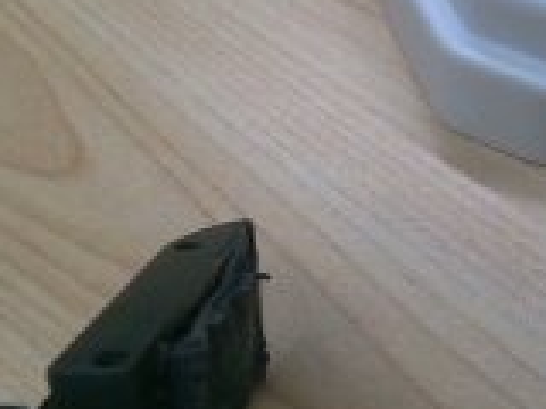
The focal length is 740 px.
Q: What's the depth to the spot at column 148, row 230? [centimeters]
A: Approximately 12.5 centimeters.
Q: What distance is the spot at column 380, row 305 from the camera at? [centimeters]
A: Approximately 11.0 centimeters.
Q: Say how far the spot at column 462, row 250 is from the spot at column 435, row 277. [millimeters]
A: Approximately 6 millimeters.
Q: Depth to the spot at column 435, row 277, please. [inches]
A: Approximately 4.4 inches.
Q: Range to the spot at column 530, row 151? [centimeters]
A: Approximately 11.5 centimeters.
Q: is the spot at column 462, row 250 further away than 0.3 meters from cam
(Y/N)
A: N.
